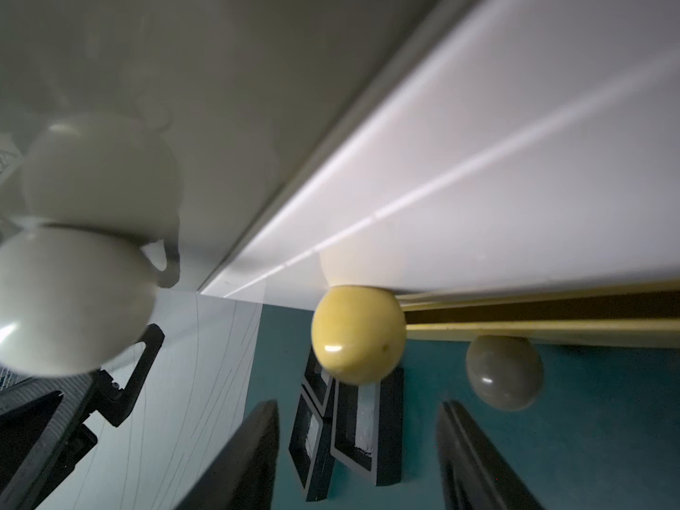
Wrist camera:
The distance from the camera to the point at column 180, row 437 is 58 cm.
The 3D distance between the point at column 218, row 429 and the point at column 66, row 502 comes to 24 cm.
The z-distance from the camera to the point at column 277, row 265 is 9 cm.
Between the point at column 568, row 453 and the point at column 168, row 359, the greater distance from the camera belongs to the point at column 168, row 359.
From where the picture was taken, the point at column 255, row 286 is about 12 cm away.
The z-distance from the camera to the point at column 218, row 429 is 60 cm.
